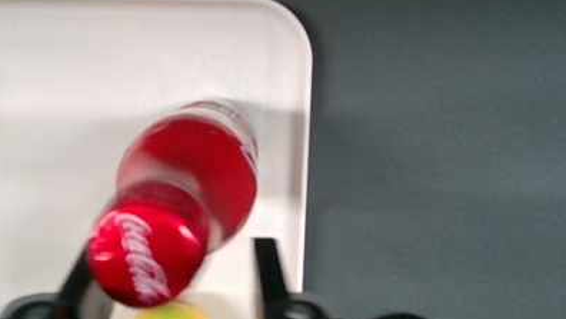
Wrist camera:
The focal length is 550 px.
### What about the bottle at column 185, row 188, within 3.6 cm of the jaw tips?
Yes

